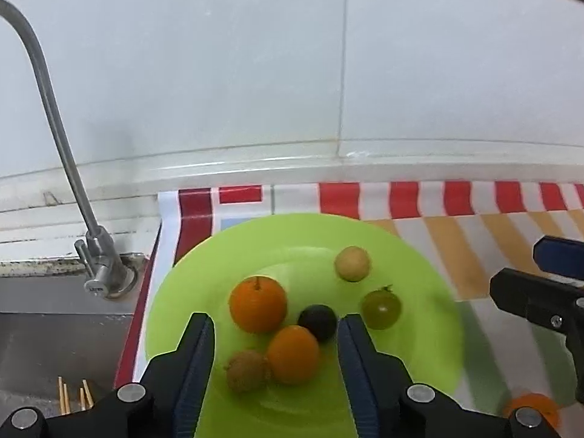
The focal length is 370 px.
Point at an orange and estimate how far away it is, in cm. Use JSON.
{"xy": [295, 349], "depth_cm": 21.5}
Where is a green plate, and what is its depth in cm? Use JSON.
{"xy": [285, 431], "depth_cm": 19.3}
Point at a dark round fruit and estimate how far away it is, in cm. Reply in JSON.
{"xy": [318, 319], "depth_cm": 23.7}
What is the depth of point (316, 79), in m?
0.309
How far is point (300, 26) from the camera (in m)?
0.276
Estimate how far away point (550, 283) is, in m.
0.112
